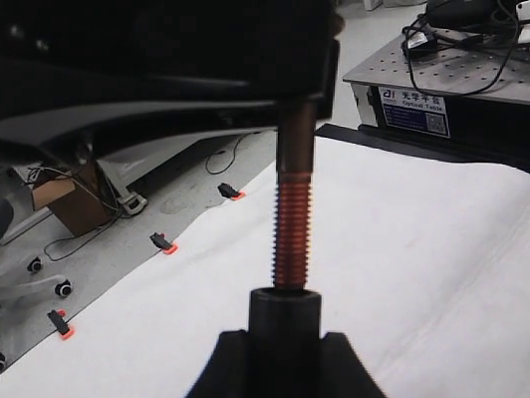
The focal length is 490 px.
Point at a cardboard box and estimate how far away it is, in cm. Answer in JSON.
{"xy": [71, 203], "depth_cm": 239.6}
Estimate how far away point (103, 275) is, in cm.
217.0
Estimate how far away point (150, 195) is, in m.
2.602
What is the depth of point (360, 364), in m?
0.097
